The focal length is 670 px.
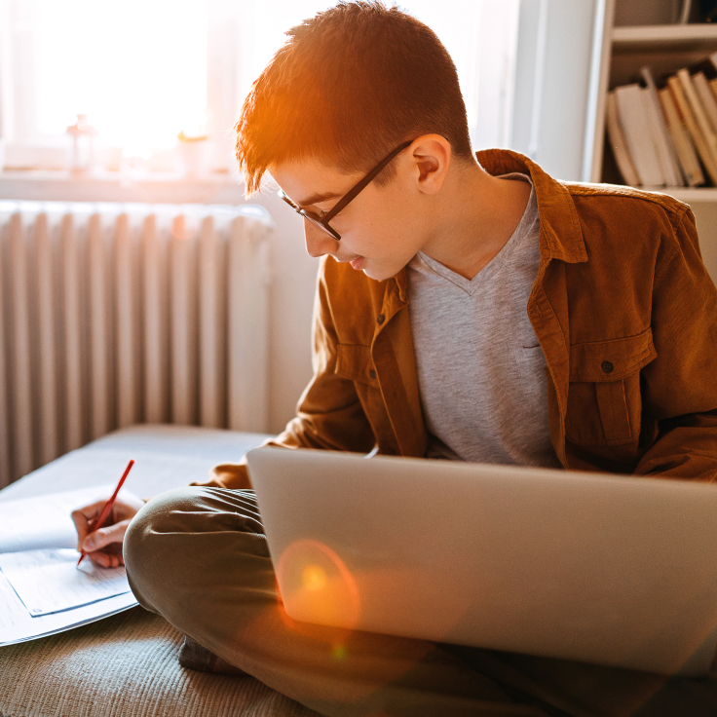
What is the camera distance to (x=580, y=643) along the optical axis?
57cm

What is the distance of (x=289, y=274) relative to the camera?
5.95 feet

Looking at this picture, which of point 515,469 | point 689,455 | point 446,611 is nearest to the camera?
point 515,469

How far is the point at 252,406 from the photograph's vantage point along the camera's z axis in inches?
66.9

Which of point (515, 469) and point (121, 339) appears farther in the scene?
point (121, 339)

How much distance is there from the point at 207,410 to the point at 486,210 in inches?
39.6

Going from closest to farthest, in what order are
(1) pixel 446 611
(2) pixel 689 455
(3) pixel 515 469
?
1. (3) pixel 515 469
2. (1) pixel 446 611
3. (2) pixel 689 455

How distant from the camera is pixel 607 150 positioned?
1.45 metres

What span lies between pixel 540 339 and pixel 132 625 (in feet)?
2.12

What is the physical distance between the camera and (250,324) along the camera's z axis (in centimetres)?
166

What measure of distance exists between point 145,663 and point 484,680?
0.39 meters

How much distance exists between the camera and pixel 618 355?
883 millimetres

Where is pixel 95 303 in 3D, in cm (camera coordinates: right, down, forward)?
(-65, -14, 164)

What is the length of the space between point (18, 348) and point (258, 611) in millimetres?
1280

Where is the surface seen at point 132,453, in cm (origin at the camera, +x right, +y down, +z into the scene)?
(-49, 21, 144)

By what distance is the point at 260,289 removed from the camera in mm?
1685

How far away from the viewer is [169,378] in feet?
5.74

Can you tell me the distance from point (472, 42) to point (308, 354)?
36.5 inches

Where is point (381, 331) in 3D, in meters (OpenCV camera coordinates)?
(0.03, -0.04, 1.00)

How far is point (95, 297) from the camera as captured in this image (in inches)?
64.6

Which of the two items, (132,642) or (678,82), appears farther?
(678,82)

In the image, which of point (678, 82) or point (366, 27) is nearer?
point (366, 27)

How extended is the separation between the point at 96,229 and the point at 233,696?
1.25 metres
